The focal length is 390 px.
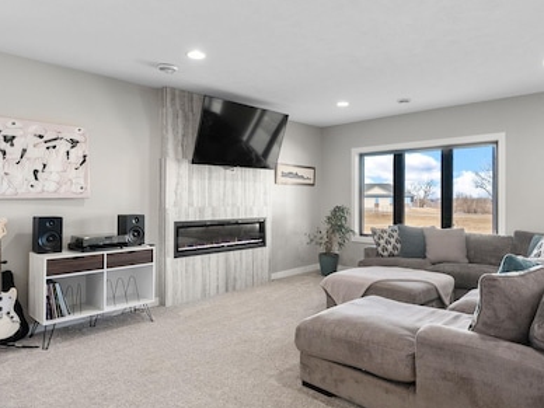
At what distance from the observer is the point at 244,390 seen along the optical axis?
99.6 inches

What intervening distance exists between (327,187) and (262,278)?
7.15 ft

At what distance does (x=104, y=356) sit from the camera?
317cm

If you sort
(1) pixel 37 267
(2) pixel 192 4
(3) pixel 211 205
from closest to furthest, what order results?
(2) pixel 192 4, (1) pixel 37 267, (3) pixel 211 205

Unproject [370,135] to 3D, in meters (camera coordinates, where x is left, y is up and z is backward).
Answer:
(-1.63, 1.11, -6.36)

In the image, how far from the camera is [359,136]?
21.4 feet

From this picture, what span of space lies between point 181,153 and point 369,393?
353 cm

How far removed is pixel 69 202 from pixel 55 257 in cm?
74

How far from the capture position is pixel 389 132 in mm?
6110

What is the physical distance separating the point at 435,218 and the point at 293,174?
2.33 m

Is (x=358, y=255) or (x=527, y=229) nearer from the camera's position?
(x=527, y=229)

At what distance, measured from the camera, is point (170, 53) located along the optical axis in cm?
361

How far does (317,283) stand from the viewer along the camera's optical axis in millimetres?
5779

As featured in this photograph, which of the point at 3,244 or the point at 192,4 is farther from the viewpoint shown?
the point at 3,244

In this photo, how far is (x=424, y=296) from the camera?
3.62 metres

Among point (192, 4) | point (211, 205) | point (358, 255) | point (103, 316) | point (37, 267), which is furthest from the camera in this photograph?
point (358, 255)

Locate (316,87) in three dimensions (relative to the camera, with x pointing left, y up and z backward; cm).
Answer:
(-53, 136, -461)

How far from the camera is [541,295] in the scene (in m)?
1.83

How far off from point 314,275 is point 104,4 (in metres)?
4.86

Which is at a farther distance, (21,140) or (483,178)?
(483,178)

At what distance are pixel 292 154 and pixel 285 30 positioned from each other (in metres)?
3.53

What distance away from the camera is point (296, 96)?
5.00 metres

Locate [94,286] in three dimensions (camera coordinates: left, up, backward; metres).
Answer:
(1.76, -0.83, -3.98)
